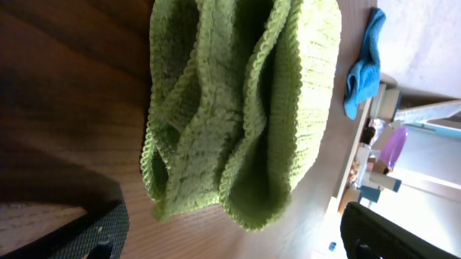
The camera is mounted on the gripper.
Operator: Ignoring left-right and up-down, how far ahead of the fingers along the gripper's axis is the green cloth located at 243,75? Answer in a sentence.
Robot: Along the gripper's pointing direction, the green cloth located at 243,75 lies ahead of the fingertips by 0.6 cm.
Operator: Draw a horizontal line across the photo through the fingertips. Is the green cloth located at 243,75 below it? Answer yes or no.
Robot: No.
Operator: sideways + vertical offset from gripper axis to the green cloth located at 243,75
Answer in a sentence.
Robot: To line the gripper up with the green cloth located at 243,75 in its own frame, it should move 0.5 cm right and 5.4 cm up.
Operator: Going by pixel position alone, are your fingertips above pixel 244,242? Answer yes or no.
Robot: Yes.
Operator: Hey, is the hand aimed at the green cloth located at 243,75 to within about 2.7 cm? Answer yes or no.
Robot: no
